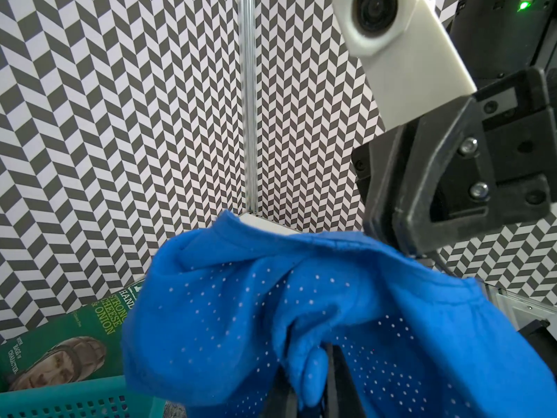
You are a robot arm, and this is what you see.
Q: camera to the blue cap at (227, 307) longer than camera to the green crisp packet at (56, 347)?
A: Nope.
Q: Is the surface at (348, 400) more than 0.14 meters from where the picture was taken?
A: Nope.
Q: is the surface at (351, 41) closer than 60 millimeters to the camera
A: Nope.
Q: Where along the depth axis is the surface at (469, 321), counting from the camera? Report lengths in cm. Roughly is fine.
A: 7
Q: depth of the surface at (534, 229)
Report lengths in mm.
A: 492
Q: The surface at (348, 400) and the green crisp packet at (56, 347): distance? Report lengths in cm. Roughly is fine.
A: 52
